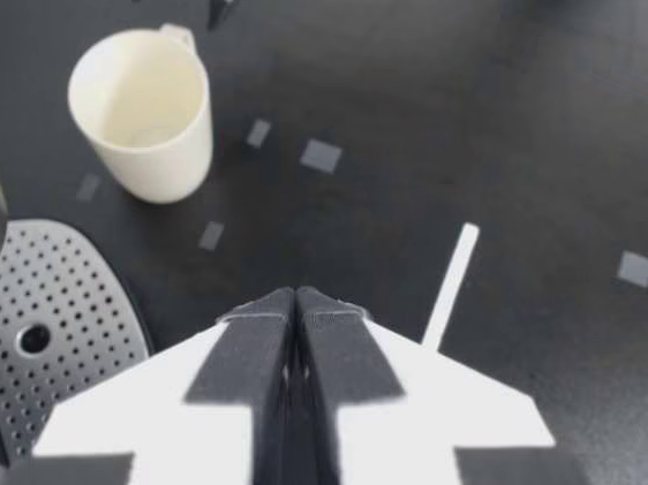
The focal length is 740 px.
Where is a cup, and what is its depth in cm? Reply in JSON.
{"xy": [138, 86], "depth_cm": 45.3}
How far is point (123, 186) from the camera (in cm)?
47.4
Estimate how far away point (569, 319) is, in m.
0.445
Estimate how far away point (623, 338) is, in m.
0.442
